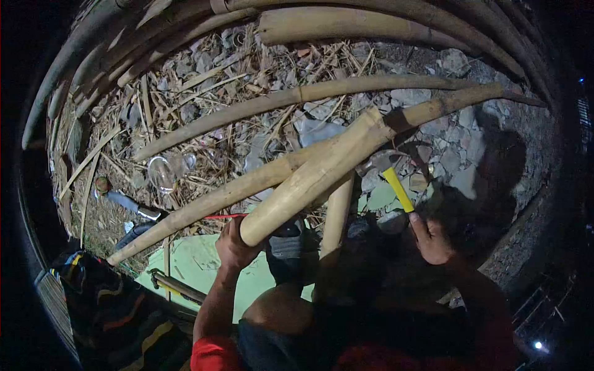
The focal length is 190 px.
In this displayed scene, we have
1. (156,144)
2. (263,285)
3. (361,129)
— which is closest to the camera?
(361,129)

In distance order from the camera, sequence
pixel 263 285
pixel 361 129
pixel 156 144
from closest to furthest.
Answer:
1. pixel 361 129
2. pixel 156 144
3. pixel 263 285

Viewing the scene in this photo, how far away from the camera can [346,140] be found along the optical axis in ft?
1.054

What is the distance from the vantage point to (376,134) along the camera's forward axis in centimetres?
30.5

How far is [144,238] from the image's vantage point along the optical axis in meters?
0.495

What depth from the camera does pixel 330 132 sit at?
0.440 m

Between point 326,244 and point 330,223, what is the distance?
66 mm

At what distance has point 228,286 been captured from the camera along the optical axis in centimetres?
36.7

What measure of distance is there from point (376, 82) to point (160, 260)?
3.100 ft

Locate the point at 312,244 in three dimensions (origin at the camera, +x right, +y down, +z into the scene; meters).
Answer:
(0.009, 0.173, 0.524)

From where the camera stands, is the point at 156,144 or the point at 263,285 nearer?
the point at 156,144

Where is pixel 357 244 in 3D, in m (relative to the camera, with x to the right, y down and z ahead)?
(0.138, 0.174, 0.514)

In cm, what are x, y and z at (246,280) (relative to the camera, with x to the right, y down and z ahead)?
(-21.1, 32.3, 55.0)

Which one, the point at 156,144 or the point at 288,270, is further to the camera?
the point at 288,270

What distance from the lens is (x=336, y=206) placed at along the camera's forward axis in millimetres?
452

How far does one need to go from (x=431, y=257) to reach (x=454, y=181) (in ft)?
1.121

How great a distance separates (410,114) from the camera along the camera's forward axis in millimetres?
367

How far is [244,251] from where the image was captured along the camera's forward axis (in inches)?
16.44

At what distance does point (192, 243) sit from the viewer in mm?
528

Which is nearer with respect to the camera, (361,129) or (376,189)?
(361,129)

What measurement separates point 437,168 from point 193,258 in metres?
0.847

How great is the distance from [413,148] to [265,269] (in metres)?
0.558

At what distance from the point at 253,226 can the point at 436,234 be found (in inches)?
14.90
